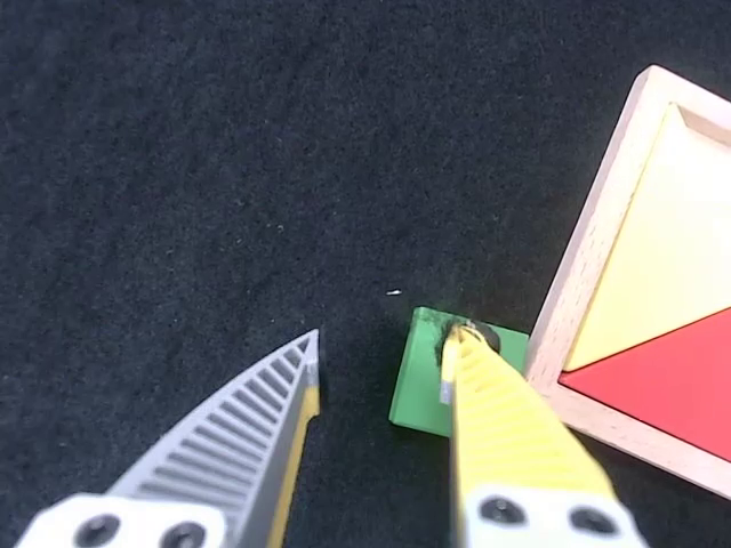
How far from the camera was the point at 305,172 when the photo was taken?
0.541ft

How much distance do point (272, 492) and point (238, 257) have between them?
8.4 cm

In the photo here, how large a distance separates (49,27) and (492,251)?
0.513 feet

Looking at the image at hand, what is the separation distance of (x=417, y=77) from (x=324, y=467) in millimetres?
127

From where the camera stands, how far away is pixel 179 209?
16.0 cm

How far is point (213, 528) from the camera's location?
71 millimetres

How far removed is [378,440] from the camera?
15.7cm

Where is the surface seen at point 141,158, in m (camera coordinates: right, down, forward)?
(-0.065, -0.034, 0.161)

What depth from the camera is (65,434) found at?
5.87 inches

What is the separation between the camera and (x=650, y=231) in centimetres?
17.0

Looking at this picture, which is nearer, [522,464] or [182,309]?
[522,464]

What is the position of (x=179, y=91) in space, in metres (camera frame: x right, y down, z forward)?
(-0.054, -0.055, 0.164)

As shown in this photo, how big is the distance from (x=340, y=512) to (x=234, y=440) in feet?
0.247

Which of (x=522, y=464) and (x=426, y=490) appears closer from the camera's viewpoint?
(x=522, y=464)

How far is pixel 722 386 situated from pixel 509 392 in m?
0.103

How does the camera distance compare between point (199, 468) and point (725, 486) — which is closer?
point (199, 468)

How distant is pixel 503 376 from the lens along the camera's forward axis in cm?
11.5

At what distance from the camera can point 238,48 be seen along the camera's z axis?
0.549 feet

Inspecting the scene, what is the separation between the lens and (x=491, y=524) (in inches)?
2.84

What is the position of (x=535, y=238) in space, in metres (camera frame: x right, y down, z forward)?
(0.059, -0.010, 0.170)

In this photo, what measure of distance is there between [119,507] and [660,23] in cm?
21.9
